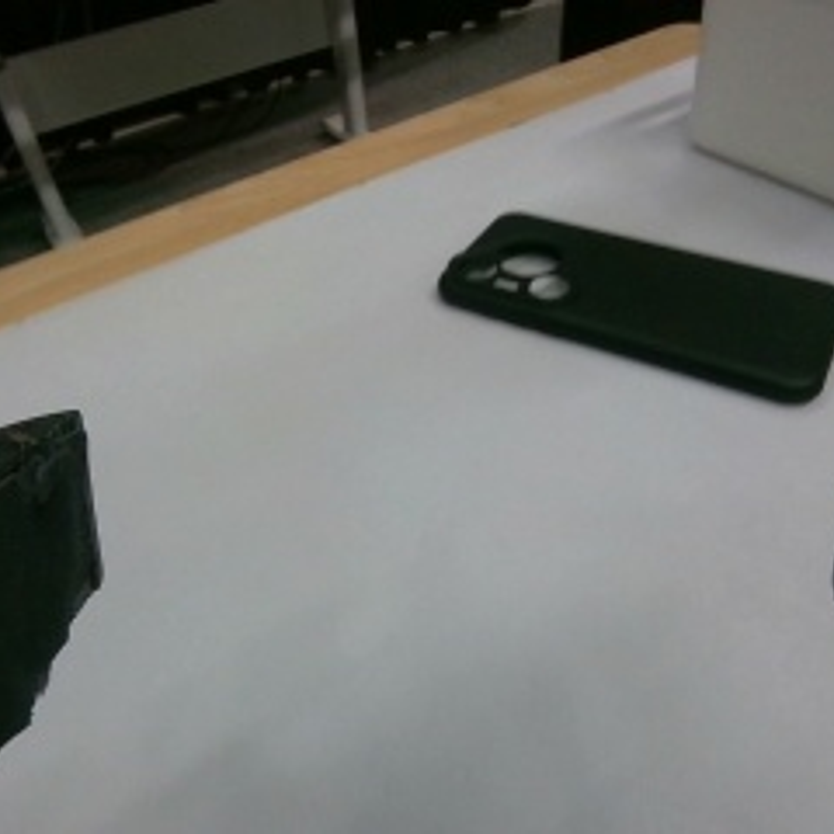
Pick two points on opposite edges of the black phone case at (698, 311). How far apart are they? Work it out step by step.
Actual size ≈ 15.9 cm
Opposite edges: (471, 245), (831, 350)
Apparent size = sqrt((831 - 471)^2 + (350 - 245)^2) = 375 px
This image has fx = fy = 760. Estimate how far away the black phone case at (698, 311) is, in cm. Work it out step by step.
Distance = focal length * actual size / apparent size = 760 * 15.9 / 375 = 32.2 cm
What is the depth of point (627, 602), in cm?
23.0
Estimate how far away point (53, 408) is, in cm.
32.0
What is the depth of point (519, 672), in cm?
21.6
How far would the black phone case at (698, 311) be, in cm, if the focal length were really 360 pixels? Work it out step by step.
Distance = focal length * actual size / apparent size = 360 * 15.9 / 375 = 15.3 cm
